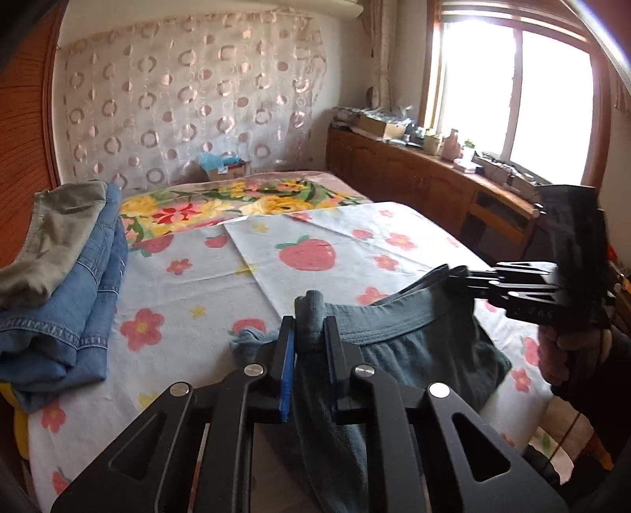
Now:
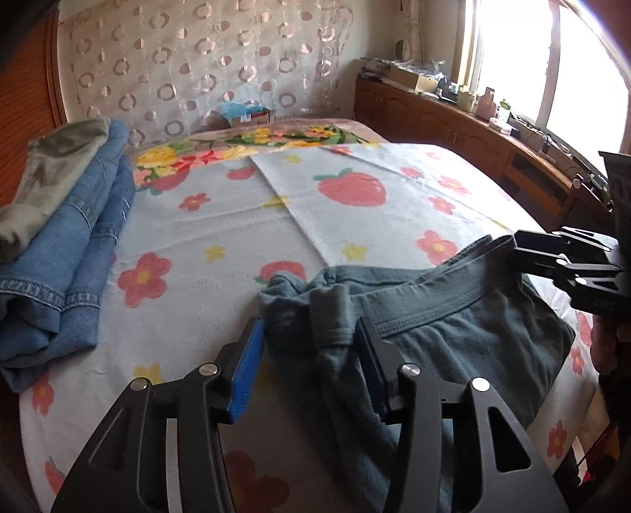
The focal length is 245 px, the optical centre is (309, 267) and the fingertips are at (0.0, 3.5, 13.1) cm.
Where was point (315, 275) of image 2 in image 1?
[273, 329]
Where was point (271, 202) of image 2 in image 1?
[241, 269]
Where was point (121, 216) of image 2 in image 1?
[120, 274]
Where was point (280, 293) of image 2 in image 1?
[246, 343]
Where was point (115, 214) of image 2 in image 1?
[115, 272]
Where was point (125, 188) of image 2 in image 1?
[120, 248]
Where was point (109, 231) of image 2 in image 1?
[111, 288]
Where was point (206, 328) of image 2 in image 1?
[193, 368]
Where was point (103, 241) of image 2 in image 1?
[107, 295]
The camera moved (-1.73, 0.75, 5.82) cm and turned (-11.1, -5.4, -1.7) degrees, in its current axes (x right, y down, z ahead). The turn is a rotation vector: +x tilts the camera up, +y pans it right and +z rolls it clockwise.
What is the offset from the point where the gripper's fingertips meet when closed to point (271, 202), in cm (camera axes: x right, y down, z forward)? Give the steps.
Match in image 1: (241, 269)
Lens distortion: too large to triangulate
Estimated depth ≈ 22.6 cm
Right of the camera ≈ -3.6 cm
Down from the camera ≈ -6.2 cm
Offset = (right, down, depth) - fingertips = (-3.6, -6.2, 22.6) - (0.0, 3.5, 13.1) = (-3.6, -9.7, 9.5) cm
Between the fingers? no
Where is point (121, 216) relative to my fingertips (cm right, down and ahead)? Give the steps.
Match in image 1: (120, 274)
Lens distortion: too large to triangulate
Estimated depth ≈ 18.6 cm
Right of the camera ≈ -18.7 cm
Down from the camera ≈ -5.1 cm
Offset = (right, down, depth) - fingertips = (-18.7, -5.1, 18.6) - (0.0, 3.5, 13.1) = (-18.7, -8.6, 5.5) cm
Between the fingers? no
